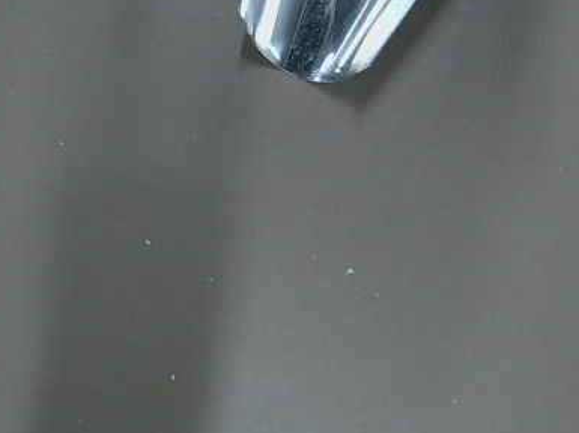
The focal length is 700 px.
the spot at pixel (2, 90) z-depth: 35.3 cm
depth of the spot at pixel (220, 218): 34.9 cm
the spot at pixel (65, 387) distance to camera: 35.1 cm
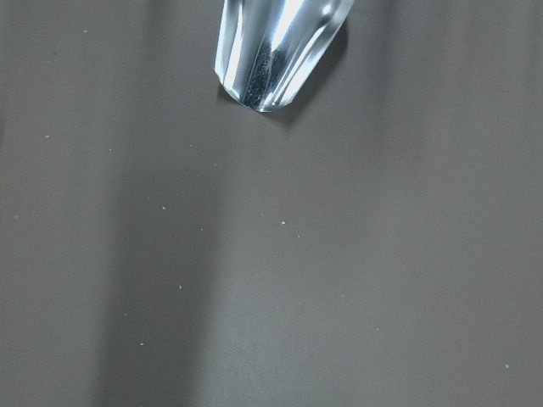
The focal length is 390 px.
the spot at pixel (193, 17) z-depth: 33.4 cm
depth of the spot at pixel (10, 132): 33.8 cm
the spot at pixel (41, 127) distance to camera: 33.7 cm
